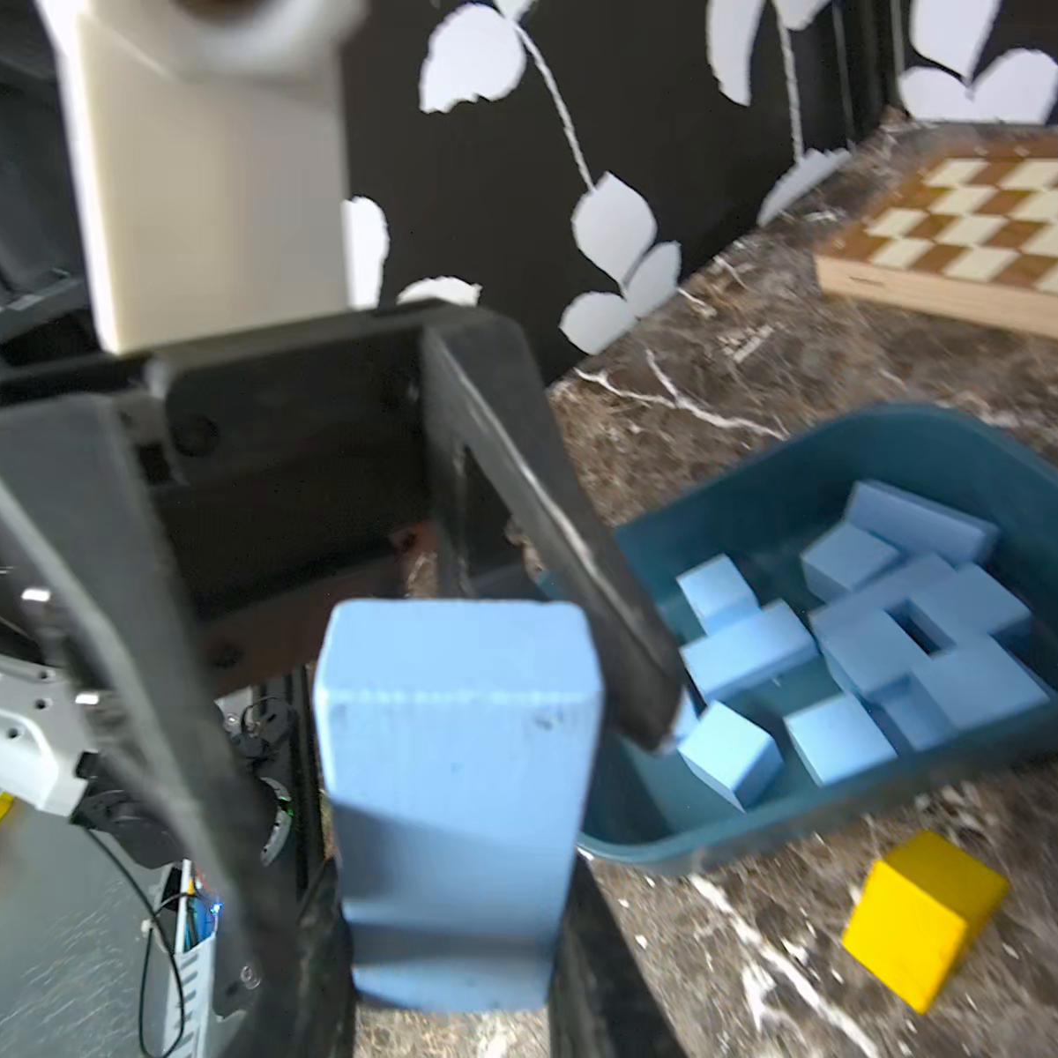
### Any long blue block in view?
Yes

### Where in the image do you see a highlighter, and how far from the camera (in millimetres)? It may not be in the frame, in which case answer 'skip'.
skip

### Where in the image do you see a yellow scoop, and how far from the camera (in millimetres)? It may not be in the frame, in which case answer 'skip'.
skip

